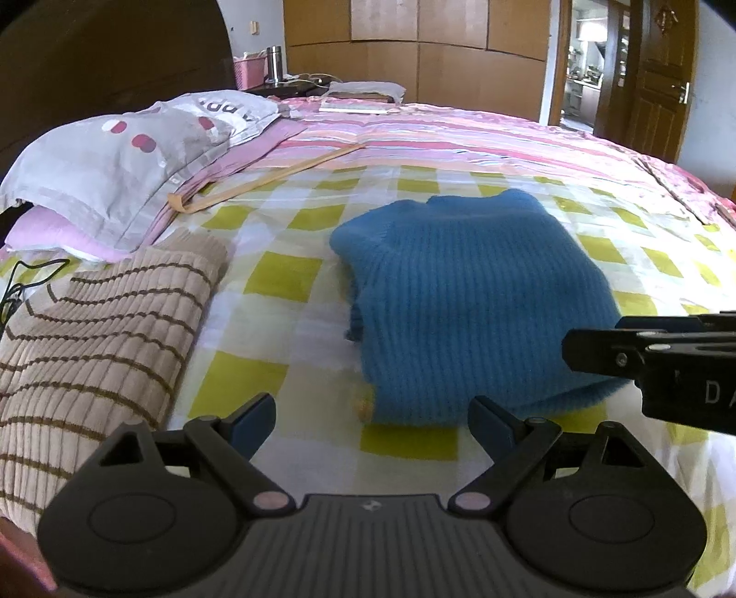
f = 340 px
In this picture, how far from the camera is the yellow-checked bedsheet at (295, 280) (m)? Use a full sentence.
The camera sees the yellow-checked bedsheet at (295, 280) at a depth of 0.281 m.

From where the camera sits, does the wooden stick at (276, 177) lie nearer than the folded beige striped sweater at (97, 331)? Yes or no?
no

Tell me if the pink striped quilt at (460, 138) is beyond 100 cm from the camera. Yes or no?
no

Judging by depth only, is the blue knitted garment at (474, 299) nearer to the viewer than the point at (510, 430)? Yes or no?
no

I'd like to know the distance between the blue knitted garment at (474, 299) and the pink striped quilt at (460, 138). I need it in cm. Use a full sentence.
As the crow flies, the blue knitted garment at (474, 299) to the pink striped quilt at (460, 138) is 66.1 cm.

